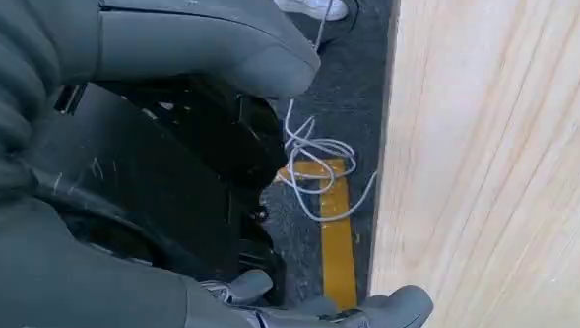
the surface at x=253, y=251 depth from viewpoint - 0.355 m
lens-to-surface at x=291, y=243 distance - 0.760 m
the surface at x=566, y=299 distance from viewpoint - 0.314 m
range the surface at x=566, y=299 to the surface at x=291, y=243 - 0.495 m
camera depth of the surface at x=515, y=215 - 0.232 m
